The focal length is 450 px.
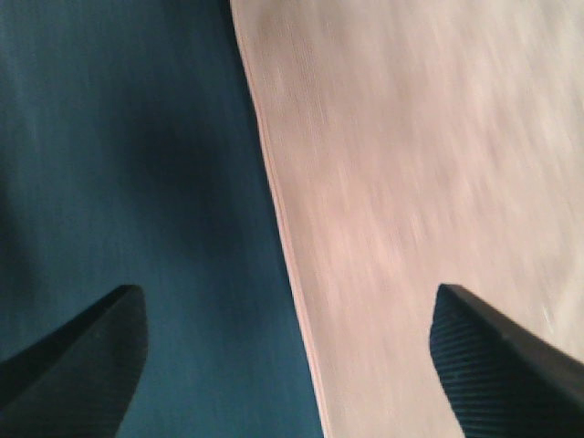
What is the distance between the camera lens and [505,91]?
0.223m

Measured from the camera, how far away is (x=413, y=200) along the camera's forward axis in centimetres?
23.1

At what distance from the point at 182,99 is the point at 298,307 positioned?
0.120 meters

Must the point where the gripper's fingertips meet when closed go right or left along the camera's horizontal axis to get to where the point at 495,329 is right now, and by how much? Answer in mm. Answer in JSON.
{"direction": "right", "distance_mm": 42}

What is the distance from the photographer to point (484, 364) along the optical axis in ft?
0.311

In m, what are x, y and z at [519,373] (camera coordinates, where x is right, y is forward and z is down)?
(0.041, 0.082, 0.032)

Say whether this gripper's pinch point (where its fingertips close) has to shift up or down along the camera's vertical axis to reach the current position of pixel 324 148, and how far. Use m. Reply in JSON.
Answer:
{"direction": "up", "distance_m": 0.056}

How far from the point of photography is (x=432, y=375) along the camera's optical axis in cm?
26.1

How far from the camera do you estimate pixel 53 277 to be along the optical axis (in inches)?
8.52

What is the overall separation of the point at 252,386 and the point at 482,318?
0.587ft

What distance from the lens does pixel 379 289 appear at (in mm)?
242

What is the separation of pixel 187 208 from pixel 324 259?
0.243ft

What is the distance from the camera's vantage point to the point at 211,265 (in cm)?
22.5

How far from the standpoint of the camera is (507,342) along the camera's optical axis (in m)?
0.088

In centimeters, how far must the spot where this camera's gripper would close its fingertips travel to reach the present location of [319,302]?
12.2

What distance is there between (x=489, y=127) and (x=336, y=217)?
0.290 ft

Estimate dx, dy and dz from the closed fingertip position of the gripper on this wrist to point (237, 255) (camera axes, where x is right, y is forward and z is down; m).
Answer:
(-0.026, 0.105, -0.003)

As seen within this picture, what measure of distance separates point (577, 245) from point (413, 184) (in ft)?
0.339

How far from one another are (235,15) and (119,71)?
0.056 meters

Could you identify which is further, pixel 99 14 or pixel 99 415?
pixel 99 14

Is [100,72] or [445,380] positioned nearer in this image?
[445,380]

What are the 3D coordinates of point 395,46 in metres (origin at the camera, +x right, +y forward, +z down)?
(0.049, 0.210, -0.071)

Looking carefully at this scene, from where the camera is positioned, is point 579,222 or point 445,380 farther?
point 579,222

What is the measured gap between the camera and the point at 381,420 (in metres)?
0.265

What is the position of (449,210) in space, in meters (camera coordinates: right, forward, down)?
(0.083, 0.235, 0.006)
